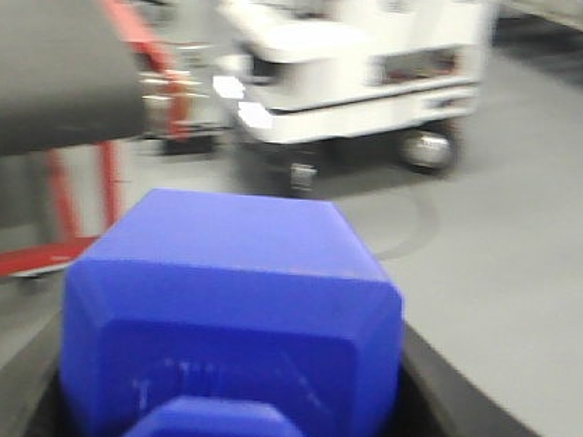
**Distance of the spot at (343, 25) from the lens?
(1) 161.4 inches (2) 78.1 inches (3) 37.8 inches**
(2)

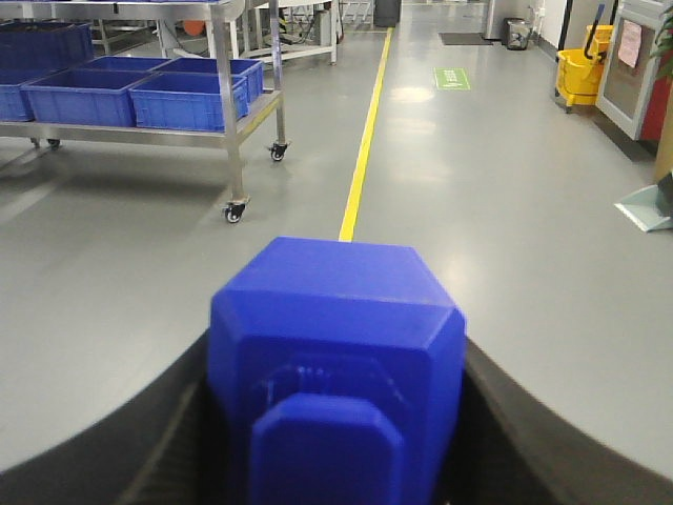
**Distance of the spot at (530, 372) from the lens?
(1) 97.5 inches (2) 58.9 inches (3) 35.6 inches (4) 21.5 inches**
(2)

